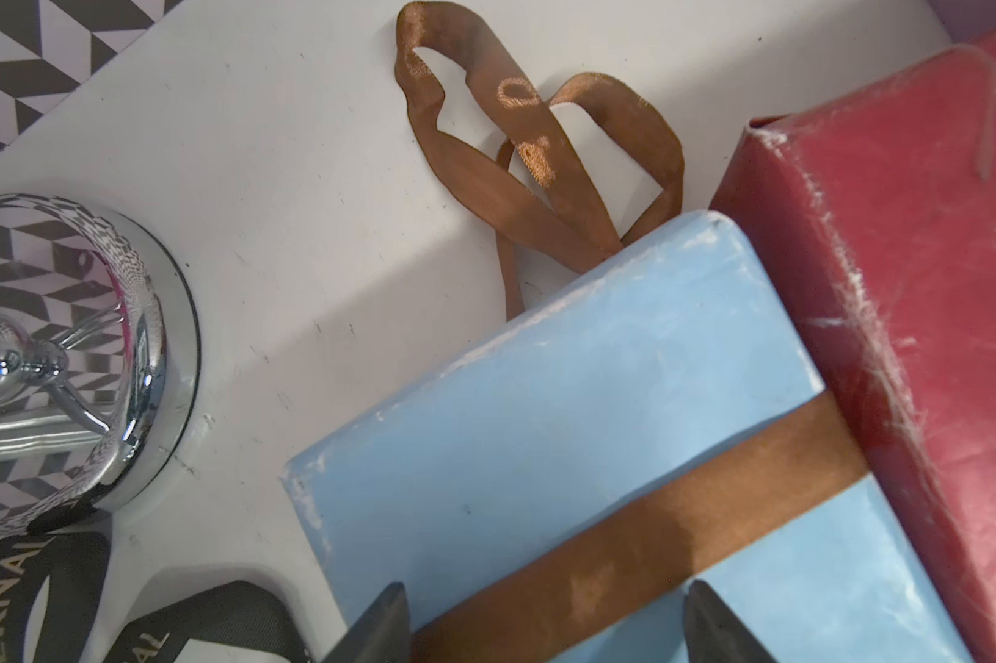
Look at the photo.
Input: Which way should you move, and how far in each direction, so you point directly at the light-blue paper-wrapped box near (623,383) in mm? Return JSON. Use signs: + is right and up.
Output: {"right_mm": 25, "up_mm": 39}
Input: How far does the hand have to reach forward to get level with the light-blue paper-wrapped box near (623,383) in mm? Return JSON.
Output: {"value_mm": 19}
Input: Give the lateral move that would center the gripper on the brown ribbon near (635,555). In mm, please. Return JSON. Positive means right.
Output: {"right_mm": 27}
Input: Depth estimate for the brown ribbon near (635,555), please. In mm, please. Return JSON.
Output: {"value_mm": 92}
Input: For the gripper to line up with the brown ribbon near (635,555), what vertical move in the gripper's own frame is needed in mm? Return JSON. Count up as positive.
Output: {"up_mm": 8}
